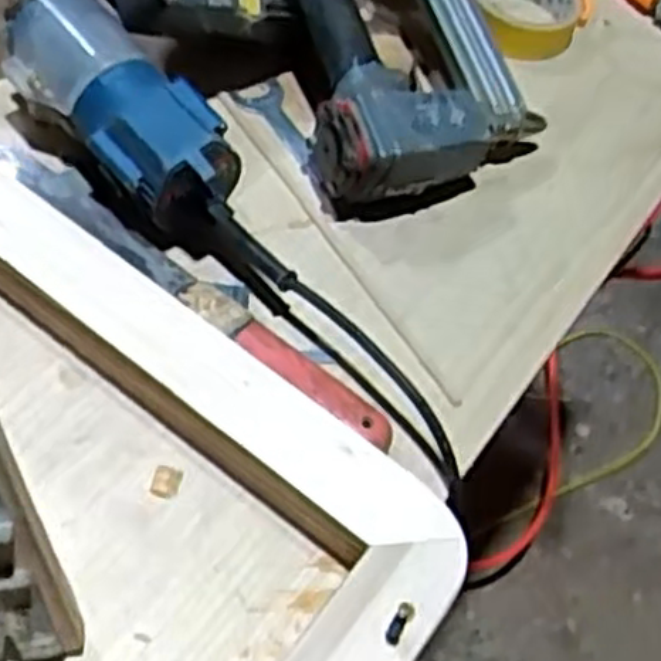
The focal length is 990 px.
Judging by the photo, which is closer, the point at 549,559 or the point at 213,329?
the point at 213,329

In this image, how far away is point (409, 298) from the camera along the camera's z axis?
0.595 meters

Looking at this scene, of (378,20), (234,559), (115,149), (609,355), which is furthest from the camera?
(609,355)

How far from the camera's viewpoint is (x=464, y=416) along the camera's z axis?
0.560 m

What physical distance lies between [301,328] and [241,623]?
0.572ft

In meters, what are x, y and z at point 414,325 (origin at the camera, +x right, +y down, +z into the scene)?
(0.049, -0.003, 0.584)

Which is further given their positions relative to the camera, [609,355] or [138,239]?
[609,355]

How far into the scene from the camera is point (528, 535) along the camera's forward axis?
134.4 centimetres

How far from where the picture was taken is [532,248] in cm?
62.5

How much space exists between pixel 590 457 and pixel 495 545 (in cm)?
23.3

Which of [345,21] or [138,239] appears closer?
[138,239]

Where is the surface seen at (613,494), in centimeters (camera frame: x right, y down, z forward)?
(39.7, 22.8, 142.2)

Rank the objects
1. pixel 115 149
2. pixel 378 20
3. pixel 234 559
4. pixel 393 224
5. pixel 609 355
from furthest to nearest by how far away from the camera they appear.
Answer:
pixel 609 355 > pixel 378 20 > pixel 393 224 > pixel 115 149 > pixel 234 559

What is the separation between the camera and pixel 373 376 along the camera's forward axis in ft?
1.863

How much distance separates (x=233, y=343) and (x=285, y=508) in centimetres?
9.0

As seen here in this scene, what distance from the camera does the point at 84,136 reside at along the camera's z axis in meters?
0.572

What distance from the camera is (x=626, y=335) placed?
5.114 feet

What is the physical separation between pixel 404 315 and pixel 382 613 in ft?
0.628

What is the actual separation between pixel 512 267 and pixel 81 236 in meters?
0.262

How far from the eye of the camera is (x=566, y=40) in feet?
2.416

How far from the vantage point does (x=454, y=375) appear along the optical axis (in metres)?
0.566

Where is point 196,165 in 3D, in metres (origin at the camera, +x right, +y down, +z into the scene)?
(-0.073, -0.090, 0.534)

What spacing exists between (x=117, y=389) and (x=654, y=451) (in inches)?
43.21
